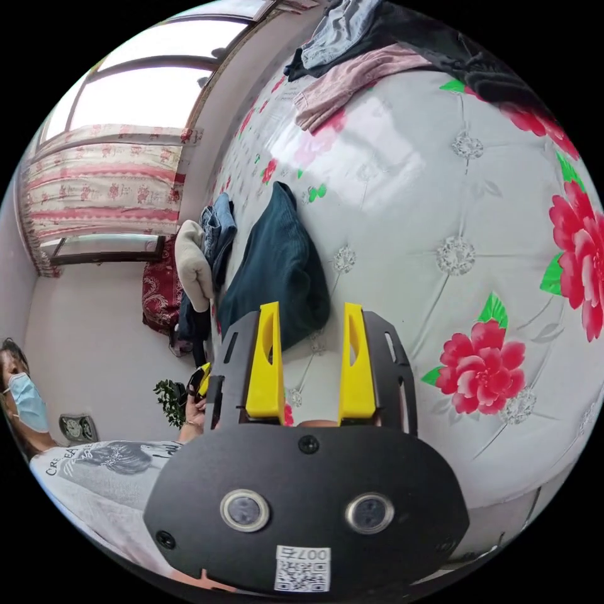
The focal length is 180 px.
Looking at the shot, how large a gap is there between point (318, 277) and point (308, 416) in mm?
241

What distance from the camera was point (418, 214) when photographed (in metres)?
0.15

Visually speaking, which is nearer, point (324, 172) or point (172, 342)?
point (324, 172)

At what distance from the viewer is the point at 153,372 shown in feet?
5.11

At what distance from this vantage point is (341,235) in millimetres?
236

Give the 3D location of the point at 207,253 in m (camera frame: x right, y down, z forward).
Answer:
(-0.423, -0.245, 0.705)

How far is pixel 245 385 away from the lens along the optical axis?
6.9 cm

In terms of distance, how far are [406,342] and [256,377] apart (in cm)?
16.4

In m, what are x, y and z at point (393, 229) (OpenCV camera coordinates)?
(0.105, -0.091, 0.175)

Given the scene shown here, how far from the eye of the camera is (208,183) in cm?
143.4

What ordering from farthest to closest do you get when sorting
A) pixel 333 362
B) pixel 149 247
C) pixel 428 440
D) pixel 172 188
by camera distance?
pixel 149 247 > pixel 172 188 > pixel 333 362 > pixel 428 440

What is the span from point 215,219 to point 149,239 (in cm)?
175.7

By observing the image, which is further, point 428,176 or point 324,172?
point 324,172

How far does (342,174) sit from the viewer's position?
23.0 cm

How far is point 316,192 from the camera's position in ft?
0.92

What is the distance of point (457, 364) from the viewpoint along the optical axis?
0.409ft

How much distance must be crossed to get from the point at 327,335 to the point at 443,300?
0.532 ft

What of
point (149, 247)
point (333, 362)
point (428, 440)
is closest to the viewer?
point (428, 440)

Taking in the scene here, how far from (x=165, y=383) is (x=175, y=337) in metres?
0.55

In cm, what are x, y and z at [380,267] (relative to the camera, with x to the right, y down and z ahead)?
(9.2, -4.8, 19.2)

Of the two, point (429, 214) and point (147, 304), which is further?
point (147, 304)

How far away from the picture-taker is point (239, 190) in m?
0.66

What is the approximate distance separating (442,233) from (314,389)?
27.7cm
